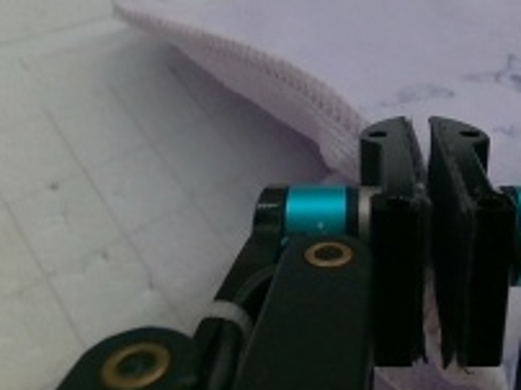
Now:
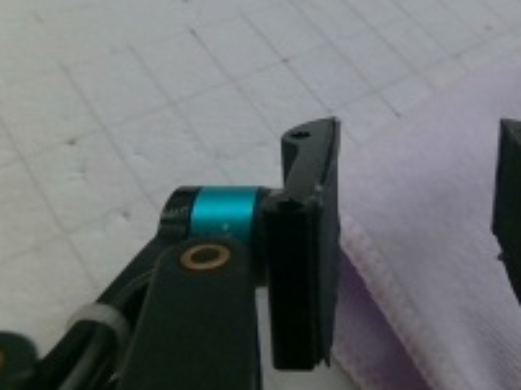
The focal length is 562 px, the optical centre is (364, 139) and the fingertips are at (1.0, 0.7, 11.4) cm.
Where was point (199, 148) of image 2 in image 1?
[177, 187]
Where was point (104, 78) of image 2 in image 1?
[86, 122]
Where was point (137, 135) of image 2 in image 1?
[117, 177]
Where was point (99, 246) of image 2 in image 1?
[78, 288]
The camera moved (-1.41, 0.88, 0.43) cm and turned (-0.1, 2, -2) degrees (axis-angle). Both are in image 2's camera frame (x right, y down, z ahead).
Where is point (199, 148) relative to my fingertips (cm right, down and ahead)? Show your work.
In image 1: (177, 187)
Lens distortion: small
Corrected for the turn = (177, 187) rotated by (0.1, -2, 2) degrees = (153, 180)
Parallax in x = 153 - 199 = -46 px
Pixels from centre = 153 - 364 = -211 px
Depth = (focal length * move right - pixels from centre * move ahead) / parallax = (562 * (-1.41) - (-211) * 0.43) / (-46) = (-792.42 - (-90.73)) / (-46) = -701.69 / (-46) = 15.3 cm
Right of the camera = (x - centre x) * depth / focal length = (199 - 364) * 15.3 / 562 = -4.5 cm
Down from the camera = (y - centre y) * depth / focal length = (148 - 139) * 15.3 / 562 = 0.2 cm
Offset = (right, down, depth) - fingertips = (-4.5, 0.2, 15.3) - (1.0, 0.7, 11.4) = (-5.5, -0.5, 3.9) cm
If I closed now, would that point be between the fingertips? no
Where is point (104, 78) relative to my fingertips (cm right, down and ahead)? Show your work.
In image 1: (86, 122)
Lens distortion: small
Corrected for the turn = (86, 122) rotated by (0.1, -2, 2) degrees = (62, 110)
Parallax in x = 62 - 104 = -42 px
Pixels from centre = 62 - 364 = -302 px
Depth = (focal length * move right - pixels from centre * move ahead) / parallax = (562 * (-1.41) - (-302) * 0.43) / (-42) = (-792.42 - (-129.86)) / (-42) = -662.56 / (-42) = 15.8 cm
Right of the camera = (x - centre x) * depth / focal length = (104 - 364) * 15.8 / 562 = -7.3 cm
Down from the camera = (y - centre y) * depth / focal length = (78 - 139) * 15.8 / 562 = -1.7 cm
Offset = (right, down, depth) - fingertips = (-7.3, -1.7, 15.8) - (1.0, 0.7, 11.4) = (-8.3, -2.4, 4.4) cm
If I closed now, would that point be between the fingertips? no
